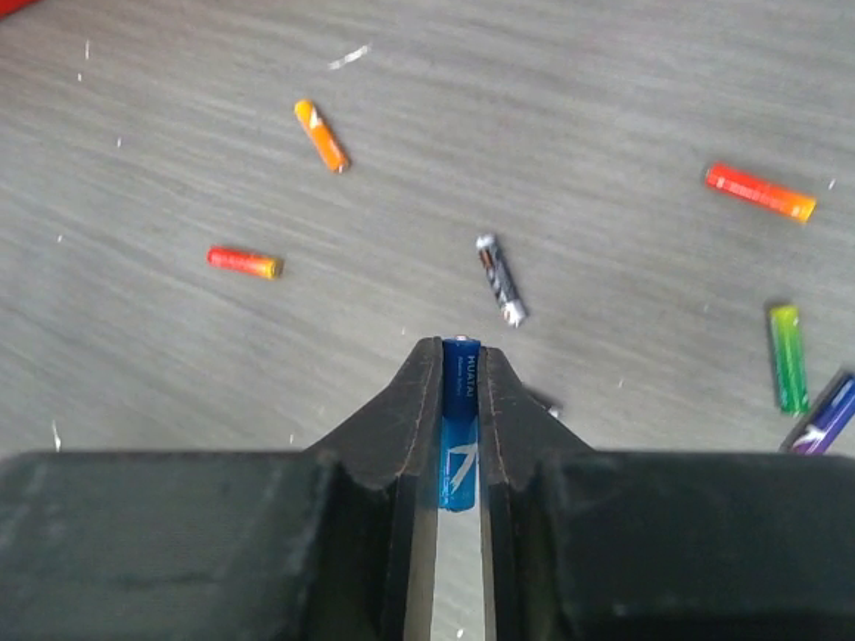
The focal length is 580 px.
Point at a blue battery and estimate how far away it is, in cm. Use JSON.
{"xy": [462, 428], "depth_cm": 14.1}
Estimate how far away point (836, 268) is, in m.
0.233
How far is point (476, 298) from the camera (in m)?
0.276
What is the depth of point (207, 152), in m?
0.326
